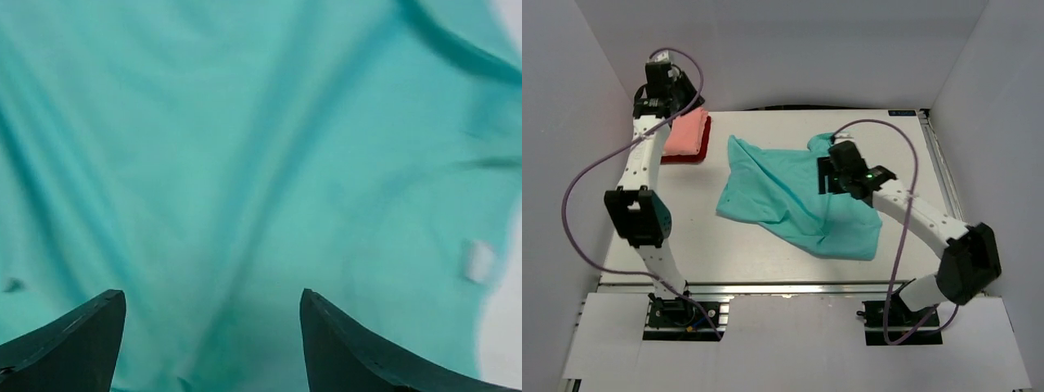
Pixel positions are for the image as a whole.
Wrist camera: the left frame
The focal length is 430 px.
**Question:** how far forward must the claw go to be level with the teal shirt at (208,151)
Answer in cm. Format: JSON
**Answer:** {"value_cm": 15.0}

